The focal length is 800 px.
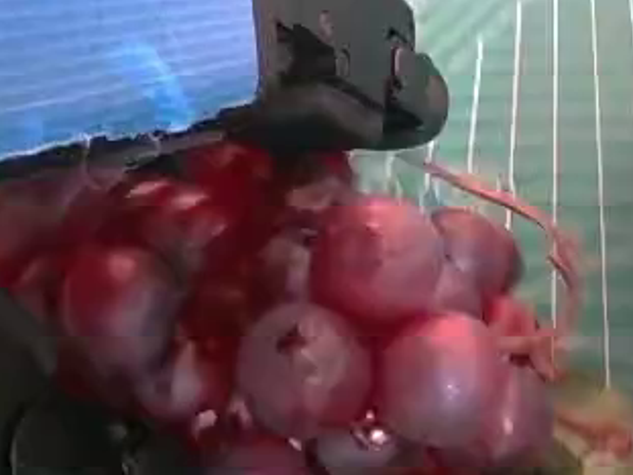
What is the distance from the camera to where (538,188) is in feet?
0.615

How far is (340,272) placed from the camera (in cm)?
11.3

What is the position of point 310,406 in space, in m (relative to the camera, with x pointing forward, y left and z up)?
(0.109, 0.001, -0.023)

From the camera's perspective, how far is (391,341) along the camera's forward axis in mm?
112

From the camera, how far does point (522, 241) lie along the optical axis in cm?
17.7

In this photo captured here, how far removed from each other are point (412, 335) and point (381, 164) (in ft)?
0.319

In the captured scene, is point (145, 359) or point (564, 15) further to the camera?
point (564, 15)

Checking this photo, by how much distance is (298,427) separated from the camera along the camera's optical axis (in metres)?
0.110

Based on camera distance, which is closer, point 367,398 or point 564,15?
point 367,398

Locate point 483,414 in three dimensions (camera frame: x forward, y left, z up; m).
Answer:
(0.108, -0.022, -0.024)

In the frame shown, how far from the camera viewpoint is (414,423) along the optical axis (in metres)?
0.109

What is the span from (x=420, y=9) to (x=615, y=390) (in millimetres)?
140

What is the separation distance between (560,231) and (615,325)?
0.085 ft

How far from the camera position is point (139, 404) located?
111 mm

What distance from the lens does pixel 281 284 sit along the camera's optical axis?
11.4 cm

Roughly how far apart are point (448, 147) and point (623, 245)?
0.050 metres

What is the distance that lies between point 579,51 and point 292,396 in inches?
5.87

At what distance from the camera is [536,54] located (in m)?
0.221

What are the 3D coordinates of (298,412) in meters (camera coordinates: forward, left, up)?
(0.109, 0.003, -0.024)

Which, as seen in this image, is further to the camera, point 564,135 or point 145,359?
point 564,135
